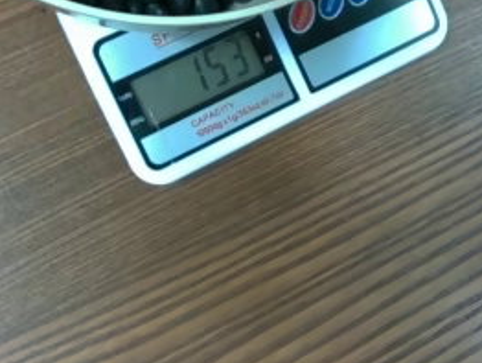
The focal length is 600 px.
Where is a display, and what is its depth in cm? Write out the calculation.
Position in the image: (219, 67)
Endpoints: (140, 106), (254, 49)
Size in the image = √((254 − 140)² + (106 − 49)²) = 127 px
Real size ≈ 5.1 cm
Distance from the camera = focal length × real size / size in the image = 600 × 5.1 / 127 = 24.1 cm
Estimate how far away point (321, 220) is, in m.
0.26
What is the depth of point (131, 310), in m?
0.24
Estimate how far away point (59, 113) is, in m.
0.25
